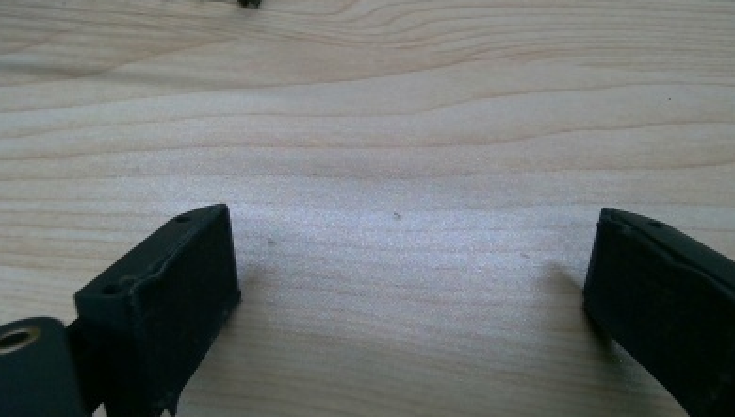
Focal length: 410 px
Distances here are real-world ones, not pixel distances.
Question: How far does the spot at 698,327 sit from the spot at 349,365? Use a full sentence.
Answer: The direct distance between the spot at 349,365 and the spot at 698,327 works out to 6.6 centimetres.

Question: How far does the spot at 728,304 sit from the spot at 117,31? Use a full sentence.
Answer: The direct distance between the spot at 117,31 and the spot at 728,304 works out to 17.8 centimetres.

Question: How far does the spot at 585,259 sit from the spot at 57,212? Use a full sentence.
Answer: The direct distance between the spot at 57,212 and the spot at 585,259 works out to 14.0 centimetres.

Question: Work out how far the spot at 698,327 is from the camera's viewpoint. Answer in a sentence.
Answer: The camera's distance to the spot at 698,327 comes out to 6.2 centimetres.

Question: Depth of the spot at 585,259 from the viewer? Use a full sentence.
Answer: From the lens, the spot at 585,259 is about 10.4 centimetres away.

Question: So how far away from us is the spot at 728,304 in this picture? Use a full sentence.
Answer: The z-distance from the camera to the spot at 728,304 is 5.7 centimetres.

Question: Where along the depth axis is the spot at 349,365, counting from the camera? Use a full sentence.
Answer: Relative to the camera, the spot at 349,365 sits at a depth of 9.3 centimetres.

Question: Answer this for the image: the spot at 57,212 closer to the camera than the spot at 117,31?
Answer: yes

